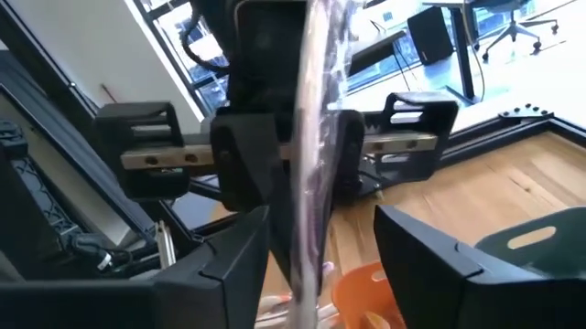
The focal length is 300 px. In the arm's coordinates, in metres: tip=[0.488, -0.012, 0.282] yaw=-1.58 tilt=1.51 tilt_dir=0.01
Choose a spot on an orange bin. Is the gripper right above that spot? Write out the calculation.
Orange bin: at (363, 296)
Spot straight below the gripper: (327, 214)
Gap right in the picture ~ -0.031 m (measured in the arm's xy plane; from this camera angle, the point appears right of the landing spot)
Gap up in the picture ~ 0.160 m (measured in the arm's xy plane; from this camera angle, the point appears below the landing spot)
Picture right, in the arm's axes = (cos(yaw), sin(yaw)) = (cos(-1.58), sin(-1.58)) = (-0.009, -1.000)
Picture up, in the arm's axes = (-sin(yaw), cos(yaw)) = (1.000, -0.009)
Move = gap right * picture right + gap up * picture up = -0.031 * (-0.009, -1.000) + 0.160 * (1.000, -0.009) = (0.160, 0.030) m
New position = tip + move = (0.488, -0.012) + (0.160, 0.030) = (0.648, 0.018) m
Length of the move = sqrt(0.160**2 + 0.030**2) = 0.163 m
Lined up (within 0.02 m)? 0.163 >= 0.02, so no
